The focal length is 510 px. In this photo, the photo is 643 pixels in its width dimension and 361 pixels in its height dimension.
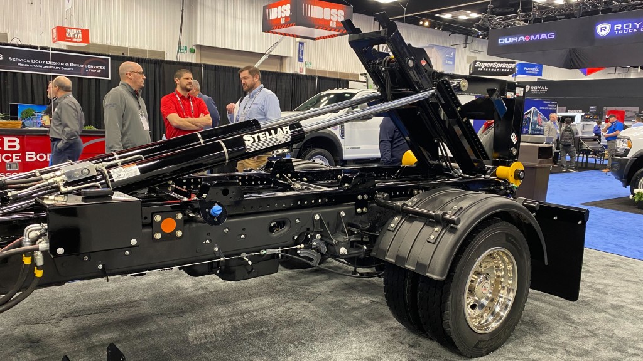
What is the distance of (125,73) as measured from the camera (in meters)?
5.33

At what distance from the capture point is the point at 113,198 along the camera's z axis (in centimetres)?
236

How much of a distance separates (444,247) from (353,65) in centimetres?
2093

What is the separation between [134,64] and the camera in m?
5.41

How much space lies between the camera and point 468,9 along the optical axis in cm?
2116

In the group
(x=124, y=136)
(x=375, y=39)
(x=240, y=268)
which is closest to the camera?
(x=240, y=268)

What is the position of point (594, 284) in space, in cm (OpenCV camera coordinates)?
(259, 99, 482)

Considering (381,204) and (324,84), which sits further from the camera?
(324,84)

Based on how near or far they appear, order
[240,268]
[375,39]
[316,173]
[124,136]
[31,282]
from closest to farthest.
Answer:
[31,282], [240,268], [375,39], [316,173], [124,136]

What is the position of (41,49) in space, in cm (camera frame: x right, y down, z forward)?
(-713, -335, 1292)

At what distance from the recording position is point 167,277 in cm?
462

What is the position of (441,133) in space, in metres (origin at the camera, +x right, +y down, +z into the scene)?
(0.96, -0.37, 4.06)

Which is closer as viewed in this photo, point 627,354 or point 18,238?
point 18,238

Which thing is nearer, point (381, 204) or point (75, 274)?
point (75, 274)

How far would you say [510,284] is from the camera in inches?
136

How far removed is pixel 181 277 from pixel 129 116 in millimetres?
1786

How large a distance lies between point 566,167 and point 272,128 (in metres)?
16.1

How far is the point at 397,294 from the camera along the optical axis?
330cm

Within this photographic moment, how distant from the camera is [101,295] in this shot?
4.15 meters

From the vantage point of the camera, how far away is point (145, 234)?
2.55 m

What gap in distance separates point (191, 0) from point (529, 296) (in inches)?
612

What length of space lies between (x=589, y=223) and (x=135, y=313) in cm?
697

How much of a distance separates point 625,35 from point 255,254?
11.1m
